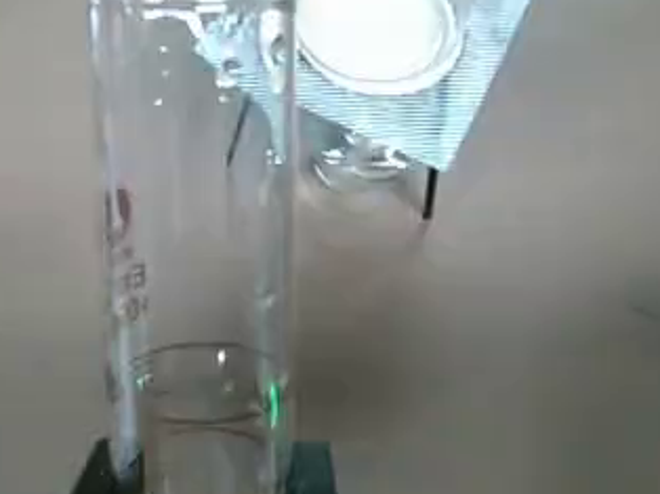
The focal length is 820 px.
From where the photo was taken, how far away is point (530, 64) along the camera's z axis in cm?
56.3

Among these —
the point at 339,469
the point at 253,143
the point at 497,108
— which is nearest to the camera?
the point at 253,143

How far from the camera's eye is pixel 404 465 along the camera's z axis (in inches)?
17.57

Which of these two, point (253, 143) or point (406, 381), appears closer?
point (253, 143)

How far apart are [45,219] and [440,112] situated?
0.24m

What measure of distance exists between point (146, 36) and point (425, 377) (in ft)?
1.25

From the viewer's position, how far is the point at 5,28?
524 millimetres

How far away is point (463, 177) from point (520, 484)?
0.610ft

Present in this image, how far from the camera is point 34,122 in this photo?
49.9 cm

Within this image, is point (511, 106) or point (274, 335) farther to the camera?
point (511, 106)

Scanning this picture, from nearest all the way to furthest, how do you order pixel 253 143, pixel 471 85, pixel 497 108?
pixel 253 143
pixel 471 85
pixel 497 108

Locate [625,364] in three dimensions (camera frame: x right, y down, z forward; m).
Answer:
(0.168, 0.067, 0.485)

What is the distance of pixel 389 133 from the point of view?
14.70 inches

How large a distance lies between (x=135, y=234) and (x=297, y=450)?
0.05 meters

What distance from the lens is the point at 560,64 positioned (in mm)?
565

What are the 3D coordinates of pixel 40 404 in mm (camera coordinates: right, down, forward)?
(-157, 86, 433)

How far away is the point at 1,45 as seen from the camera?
1.704ft

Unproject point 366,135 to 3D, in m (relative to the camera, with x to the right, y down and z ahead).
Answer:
(0.016, -0.051, 0.371)

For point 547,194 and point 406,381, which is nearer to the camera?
point 406,381

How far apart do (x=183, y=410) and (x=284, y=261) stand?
1.11 inches

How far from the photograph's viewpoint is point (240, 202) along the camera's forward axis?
11.6 cm

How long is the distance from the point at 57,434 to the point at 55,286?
8.4 centimetres

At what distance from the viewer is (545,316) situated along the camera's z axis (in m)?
0.49
